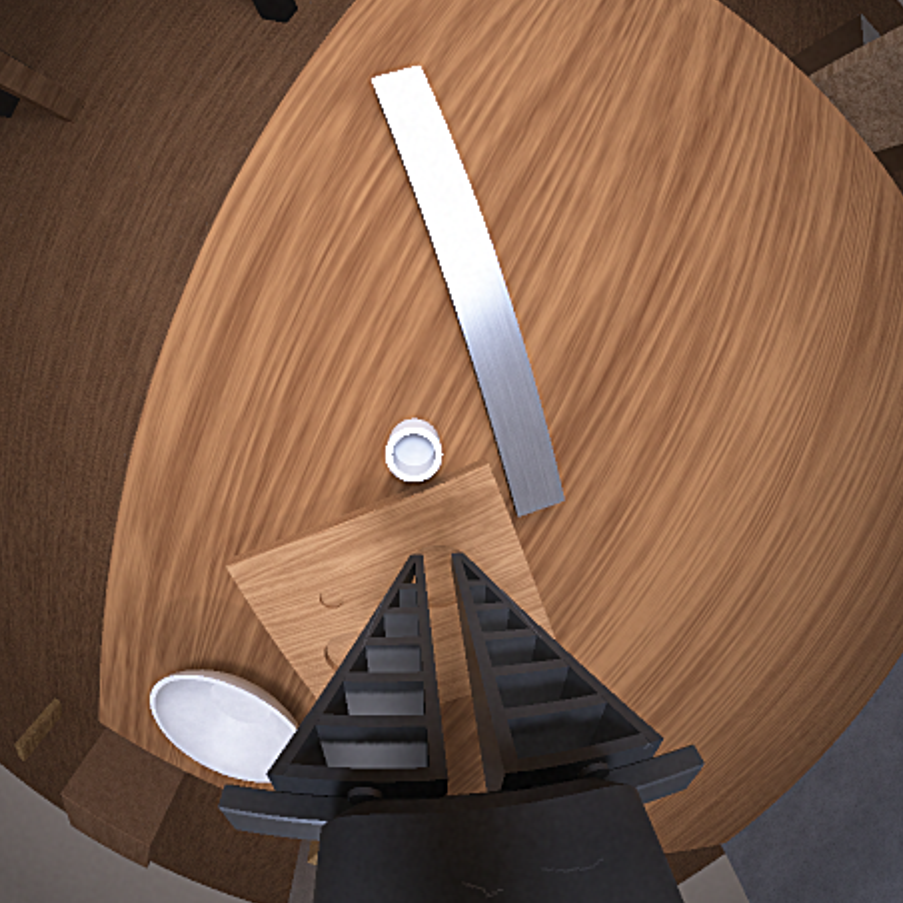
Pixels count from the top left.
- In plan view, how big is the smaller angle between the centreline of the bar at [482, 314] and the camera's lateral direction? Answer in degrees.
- 73°
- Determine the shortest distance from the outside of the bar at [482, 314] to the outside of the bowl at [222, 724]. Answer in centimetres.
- 23.1 centimetres
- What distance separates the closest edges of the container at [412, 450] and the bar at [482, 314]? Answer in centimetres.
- 3.3 centimetres
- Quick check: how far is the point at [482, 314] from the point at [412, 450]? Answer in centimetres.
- 9.3 centimetres
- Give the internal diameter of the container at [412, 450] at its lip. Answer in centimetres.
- 2.5 centimetres
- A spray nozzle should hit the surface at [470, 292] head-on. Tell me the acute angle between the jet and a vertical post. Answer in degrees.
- 0°
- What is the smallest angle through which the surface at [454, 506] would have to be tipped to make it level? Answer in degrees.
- 0°
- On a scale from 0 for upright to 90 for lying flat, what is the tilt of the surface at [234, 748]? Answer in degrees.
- 45°
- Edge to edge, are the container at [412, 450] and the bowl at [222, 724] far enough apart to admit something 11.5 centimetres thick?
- yes
